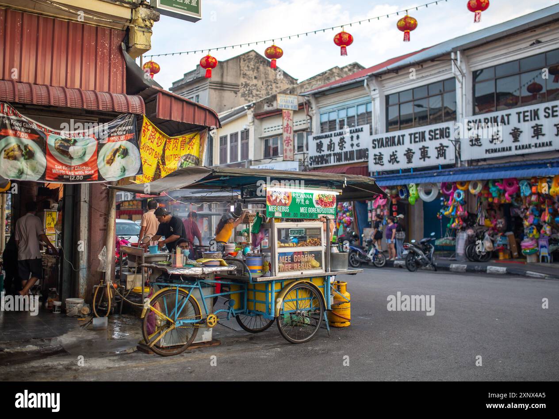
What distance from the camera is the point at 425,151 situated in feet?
61.7

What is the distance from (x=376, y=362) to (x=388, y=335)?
4.72 feet

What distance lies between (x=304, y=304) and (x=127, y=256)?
14.0ft

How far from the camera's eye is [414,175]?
1902cm

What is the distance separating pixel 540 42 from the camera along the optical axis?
15.9 m

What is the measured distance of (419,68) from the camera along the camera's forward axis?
19.7 m

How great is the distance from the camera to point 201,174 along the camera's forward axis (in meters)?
6.56

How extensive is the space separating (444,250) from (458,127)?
17.3 ft

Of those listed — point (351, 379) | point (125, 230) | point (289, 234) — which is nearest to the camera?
point (351, 379)

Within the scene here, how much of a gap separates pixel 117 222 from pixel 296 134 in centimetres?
1296

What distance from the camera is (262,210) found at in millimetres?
7602

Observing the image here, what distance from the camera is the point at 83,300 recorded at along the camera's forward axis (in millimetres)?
8537

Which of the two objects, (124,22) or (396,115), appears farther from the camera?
(396,115)

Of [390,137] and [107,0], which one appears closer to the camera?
[107,0]

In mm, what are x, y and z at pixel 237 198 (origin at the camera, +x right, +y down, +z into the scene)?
(-727, -187, 8618)

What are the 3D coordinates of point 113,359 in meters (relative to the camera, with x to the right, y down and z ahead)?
(-1.97, 1.77, 5.93)

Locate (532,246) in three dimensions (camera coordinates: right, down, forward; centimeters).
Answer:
(804, 117, 1587)

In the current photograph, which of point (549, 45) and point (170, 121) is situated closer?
point (170, 121)

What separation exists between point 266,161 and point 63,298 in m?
19.5

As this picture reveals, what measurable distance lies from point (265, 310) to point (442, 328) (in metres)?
2.76

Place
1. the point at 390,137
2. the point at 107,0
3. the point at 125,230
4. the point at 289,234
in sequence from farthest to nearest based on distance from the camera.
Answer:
1. the point at 390,137
2. the point at 125,230
3. the point at 107,0
4. the point at 289,234

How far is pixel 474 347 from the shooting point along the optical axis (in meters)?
6.32
